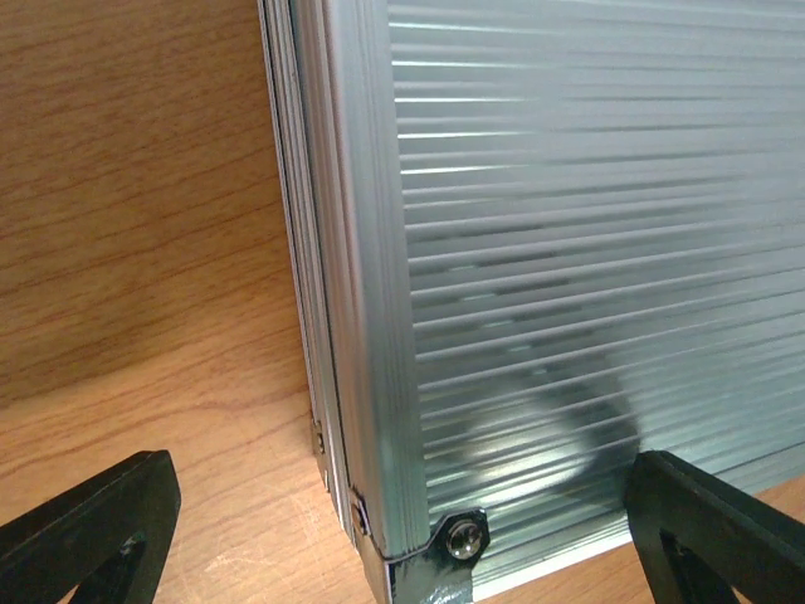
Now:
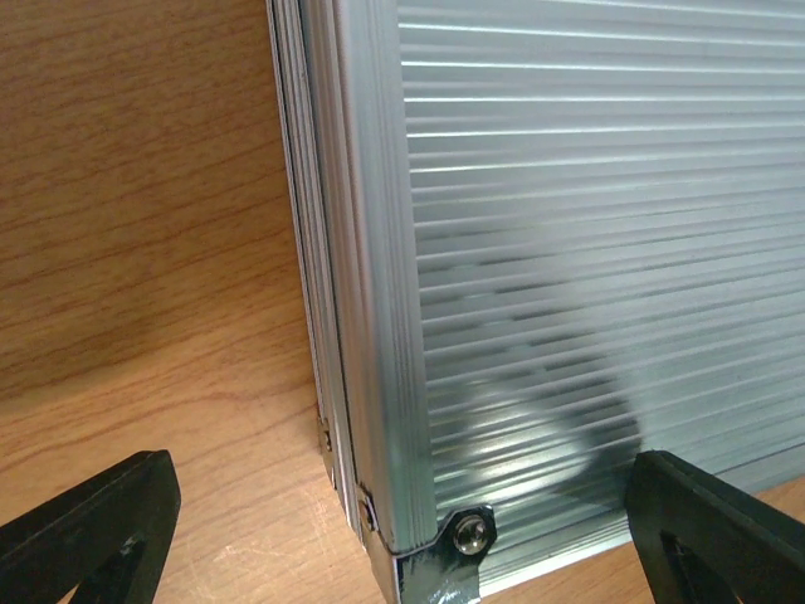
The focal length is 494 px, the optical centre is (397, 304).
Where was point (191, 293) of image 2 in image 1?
[181, 302]
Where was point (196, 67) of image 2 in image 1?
[185, 74]
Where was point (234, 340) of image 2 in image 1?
[225, 349]
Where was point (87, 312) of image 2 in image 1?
[75, 322]
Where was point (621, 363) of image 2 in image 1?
moved
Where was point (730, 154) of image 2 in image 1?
[720, 164]
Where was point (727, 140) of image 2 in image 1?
[718, 150]
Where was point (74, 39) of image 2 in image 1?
[60, 47]
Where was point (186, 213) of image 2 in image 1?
[175, 221]
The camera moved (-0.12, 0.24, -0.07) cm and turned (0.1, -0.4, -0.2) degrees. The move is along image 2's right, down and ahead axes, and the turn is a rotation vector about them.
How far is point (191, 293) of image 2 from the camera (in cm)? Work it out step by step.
In image 1: (181, 302)
Lens distortion: small
Without the rotation = (181, 302) rotated by (-0.1, 0.4, 0.2) degrees = (185, 302)
Parallax in y = 302 - 293 = 9 px, too small to triangulate
Depth ≈ 12.1 cm
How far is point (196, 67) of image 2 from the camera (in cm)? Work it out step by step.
In image 1: (185, 74)
Lens distortion: small
Without the rotation = (185, 74) rotated by (-0.1, 0.4, 0.2) degrees = (190, 75)
Parallax in y = 75 - 67 = 8 px, too small to triangulate
Depth ≈ 11.3 cm
